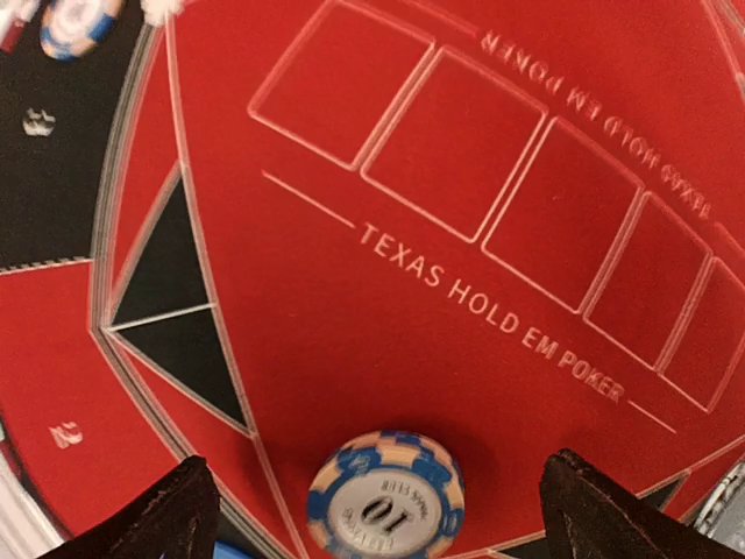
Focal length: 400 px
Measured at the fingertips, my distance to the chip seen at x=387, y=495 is 0.8 cm.
